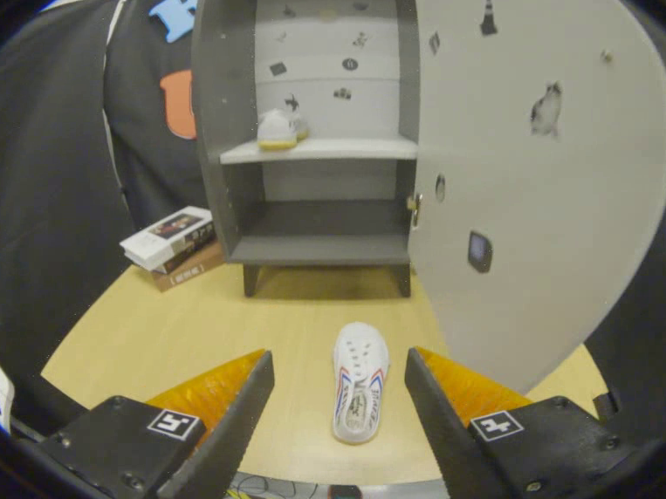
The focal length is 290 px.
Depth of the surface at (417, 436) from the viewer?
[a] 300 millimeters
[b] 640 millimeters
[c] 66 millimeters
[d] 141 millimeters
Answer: a
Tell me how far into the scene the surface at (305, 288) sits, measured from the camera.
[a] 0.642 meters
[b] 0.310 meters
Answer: a
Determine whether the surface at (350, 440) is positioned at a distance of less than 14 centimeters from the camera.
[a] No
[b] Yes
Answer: a
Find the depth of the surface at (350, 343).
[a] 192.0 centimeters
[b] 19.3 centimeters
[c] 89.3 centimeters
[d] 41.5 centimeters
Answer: d
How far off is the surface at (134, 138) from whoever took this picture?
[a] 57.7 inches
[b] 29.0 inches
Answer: b
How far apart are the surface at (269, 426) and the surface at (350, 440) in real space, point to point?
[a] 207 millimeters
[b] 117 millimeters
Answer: b
